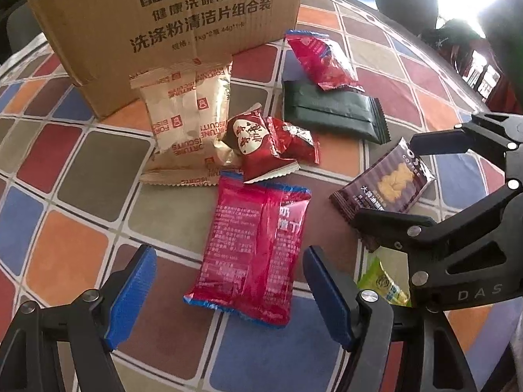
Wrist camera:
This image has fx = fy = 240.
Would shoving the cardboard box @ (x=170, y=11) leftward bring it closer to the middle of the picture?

no

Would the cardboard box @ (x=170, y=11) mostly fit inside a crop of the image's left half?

yes

